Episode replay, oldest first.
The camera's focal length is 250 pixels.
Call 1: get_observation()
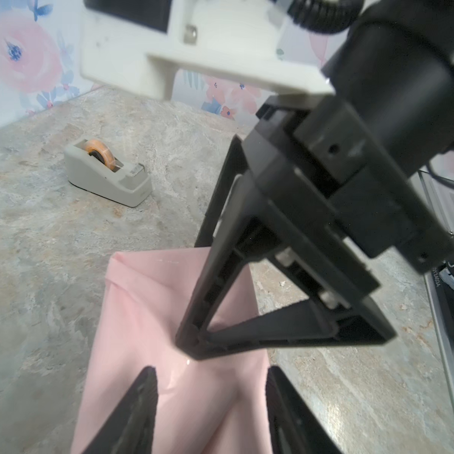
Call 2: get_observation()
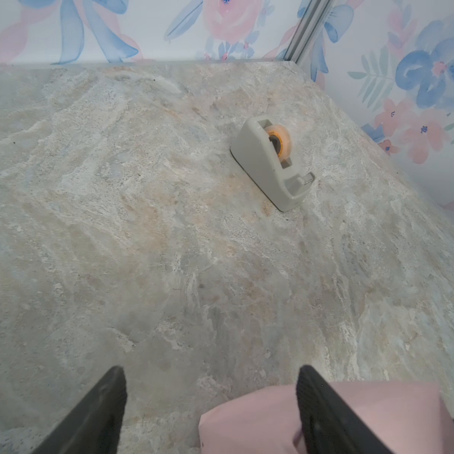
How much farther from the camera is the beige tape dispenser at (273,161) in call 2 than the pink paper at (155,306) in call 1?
7.8 in
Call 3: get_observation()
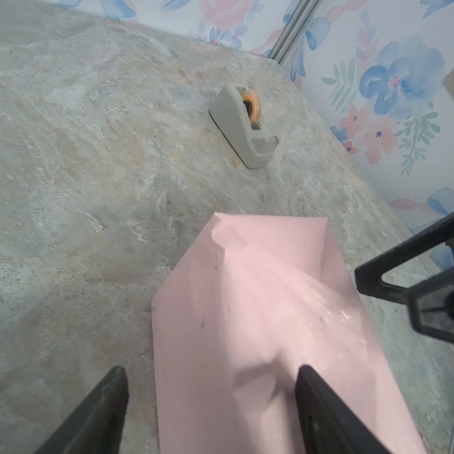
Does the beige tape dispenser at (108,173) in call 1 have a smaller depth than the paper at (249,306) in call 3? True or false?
false
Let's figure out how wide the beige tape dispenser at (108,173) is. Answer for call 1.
roughly 2.2 in
